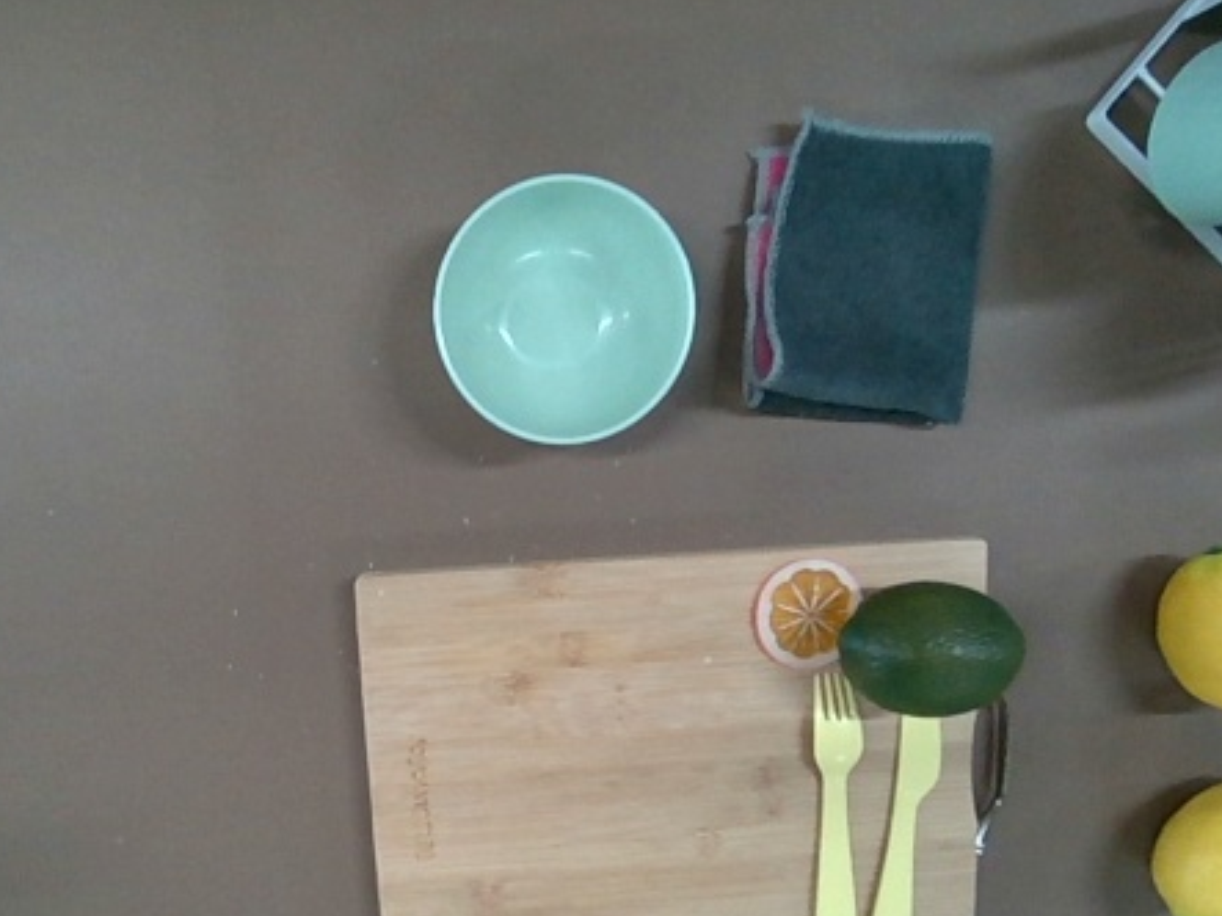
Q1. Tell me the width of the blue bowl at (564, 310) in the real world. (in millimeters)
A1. About 119 millimeters.

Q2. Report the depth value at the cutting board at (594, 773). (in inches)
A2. About 22.3 inches.

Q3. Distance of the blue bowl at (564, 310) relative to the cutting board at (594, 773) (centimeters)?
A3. About 23.9 centimeters.

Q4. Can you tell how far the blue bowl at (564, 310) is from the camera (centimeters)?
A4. About 52.6 centimeters.

